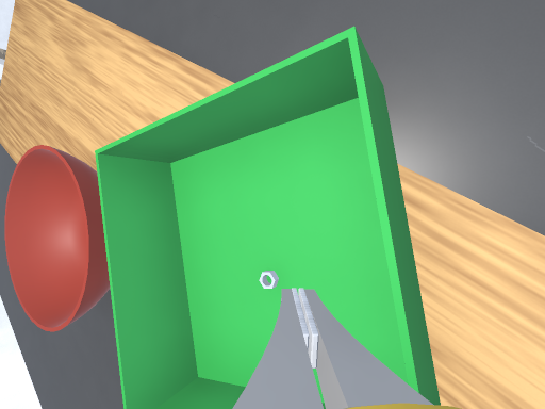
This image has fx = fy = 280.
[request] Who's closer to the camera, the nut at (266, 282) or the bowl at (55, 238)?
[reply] nut
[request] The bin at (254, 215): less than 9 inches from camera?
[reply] yes
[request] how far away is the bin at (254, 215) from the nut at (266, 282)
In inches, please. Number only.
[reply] 1.6
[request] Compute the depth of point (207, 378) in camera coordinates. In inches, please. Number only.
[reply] 7.8
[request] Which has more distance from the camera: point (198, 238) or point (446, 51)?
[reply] point (198, 238)
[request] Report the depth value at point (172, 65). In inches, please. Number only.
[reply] 8.4
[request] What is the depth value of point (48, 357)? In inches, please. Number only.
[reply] 13.2
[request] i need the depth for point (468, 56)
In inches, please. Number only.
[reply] 4.8
